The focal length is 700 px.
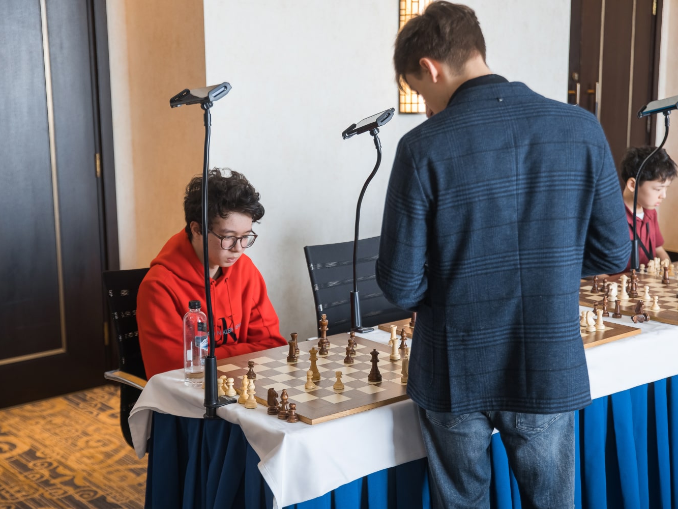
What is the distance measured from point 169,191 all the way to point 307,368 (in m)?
1.79

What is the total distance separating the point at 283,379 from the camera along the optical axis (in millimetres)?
1653

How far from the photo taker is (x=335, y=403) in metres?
1.46

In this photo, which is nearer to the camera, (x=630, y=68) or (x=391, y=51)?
(x=391, y=51)

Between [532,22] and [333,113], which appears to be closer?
[333,113]

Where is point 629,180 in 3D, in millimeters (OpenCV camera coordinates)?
(1286, -327, 3085)

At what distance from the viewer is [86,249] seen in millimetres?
3514

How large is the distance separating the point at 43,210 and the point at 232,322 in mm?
1699

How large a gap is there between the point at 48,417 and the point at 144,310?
1.62 meters

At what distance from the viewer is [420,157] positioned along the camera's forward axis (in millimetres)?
1175

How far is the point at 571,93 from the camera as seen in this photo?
15.2 feet

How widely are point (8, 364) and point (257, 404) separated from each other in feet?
7.71

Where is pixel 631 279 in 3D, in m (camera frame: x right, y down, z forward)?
(1.05, 0.09, 2.49)

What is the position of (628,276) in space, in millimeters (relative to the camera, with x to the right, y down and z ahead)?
(1109, 85, 2671)

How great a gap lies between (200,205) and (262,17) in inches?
50.5

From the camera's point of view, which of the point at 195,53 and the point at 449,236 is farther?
the point at 195,53

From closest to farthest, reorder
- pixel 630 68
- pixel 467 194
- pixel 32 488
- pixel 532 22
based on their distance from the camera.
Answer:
pixel 467 194, pixel 32 488, pixel 532 22, pixel 630 68

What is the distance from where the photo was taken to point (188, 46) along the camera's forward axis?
9.67 ft

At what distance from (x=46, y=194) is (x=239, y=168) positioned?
3.44ft

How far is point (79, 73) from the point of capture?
3.40m

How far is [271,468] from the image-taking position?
1.31 meters

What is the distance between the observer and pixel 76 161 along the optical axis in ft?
11.2

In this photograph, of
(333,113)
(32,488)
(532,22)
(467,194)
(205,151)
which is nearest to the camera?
(467,194)
